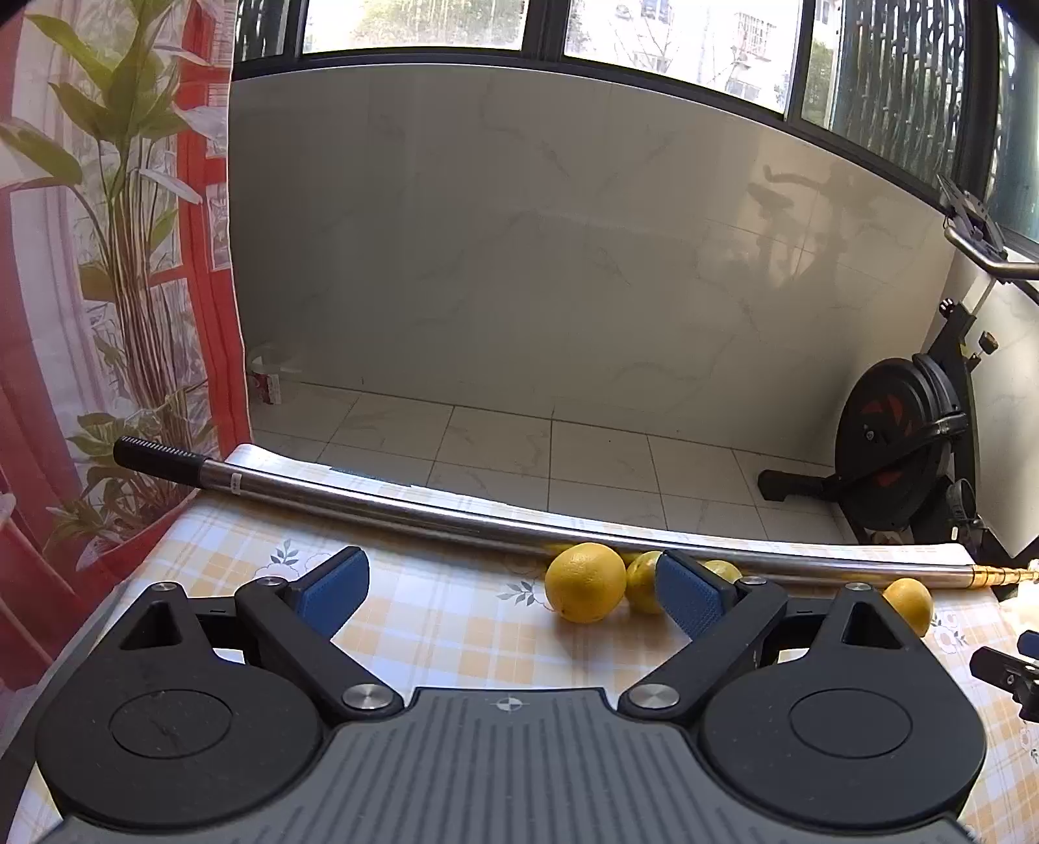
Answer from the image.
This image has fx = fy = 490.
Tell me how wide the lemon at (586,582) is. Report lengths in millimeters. About 57 mm.
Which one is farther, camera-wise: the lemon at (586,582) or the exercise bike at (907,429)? The exercise bike.
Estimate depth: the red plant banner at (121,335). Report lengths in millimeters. About 500 mm.
